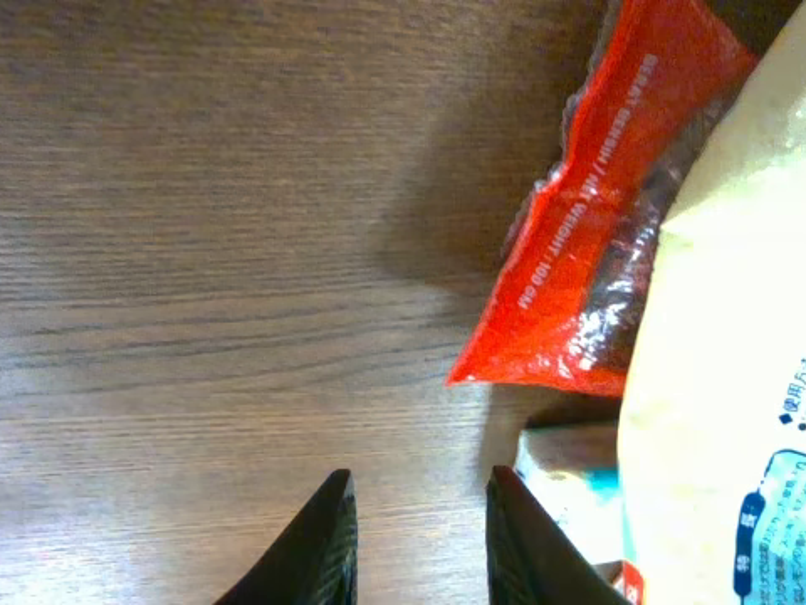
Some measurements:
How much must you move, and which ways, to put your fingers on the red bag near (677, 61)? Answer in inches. right by 2.2 inches, then up by 2.7 inches, then forward by 2.3 inches
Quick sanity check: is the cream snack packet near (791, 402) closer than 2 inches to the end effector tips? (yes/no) no
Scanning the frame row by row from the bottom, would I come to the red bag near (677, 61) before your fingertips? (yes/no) no
